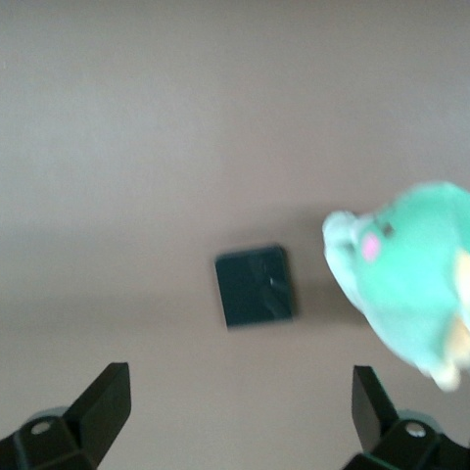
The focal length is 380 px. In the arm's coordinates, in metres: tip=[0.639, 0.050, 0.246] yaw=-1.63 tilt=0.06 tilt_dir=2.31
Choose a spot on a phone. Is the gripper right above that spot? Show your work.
Phone: pixel (255, 284)
Going straight down, the gripper lands at: (266, 258)
Error right in the picture ≈ -0.012 m
Error up in the picture ≈ -0.028 m
Picture right, in the arm's axes = (cos(yaw), sin(yaw)) = (cos(-1.63), sin(-1.63)) = (-0.059, -0.998)
Picture up, in the arm's axes = (-sin(yaw), cos(yaw)) = (0.998, -0.059)
Move = error right * picture right + error up * picture up = -0.012 * (-0.059, -0.998) + (-0.028) * (0.998, -0.059) = (-0.027, 0.014) m
Goal = tip + move = (0.639, 0.050) + (-0.027, 0.014) = (0.612, 0.064) m
Distance to move = sqrt((-0.027)^2 + 0.014^2) = 0.030 m
Lined up (within 0.02 m)? 0.030 >= 0.02, so no
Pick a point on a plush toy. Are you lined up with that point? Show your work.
Plush toy: pixel (429, 279)
Going straight down, the gripper lands at: (266, 258)
Error right in the picture ≈ 0.103 m
Error up in the picture ≈ 0.022 m, ignoring height (the point only appears below the landing spot because of the viewpoint)
Picture right, in the arm's axes = (cos(yaw), sin(yaw)) = (cos(-1.63), sin(-1.63)) = (-0.059, -0.998)
Picture up, in the arm's axes = (-sin(yaw), cos(yaw)) = (0.998, -0.059)
Move = error right * picture right + error up * picture up = 0.103 * (-0.059, -0.998) + 0.022 * (0.998, -0.059) = (0.016, -0.104) m
Goal = tip + move = (0.639, 0.050) + (0.016, -0.104) = (0.655, -0.054) m
Distance to move = sqrt(0.016^2 + (-0.104)^2) = 0.105 m
Lined up (within 0.02 m)? 0.105 >= 0.02, so no
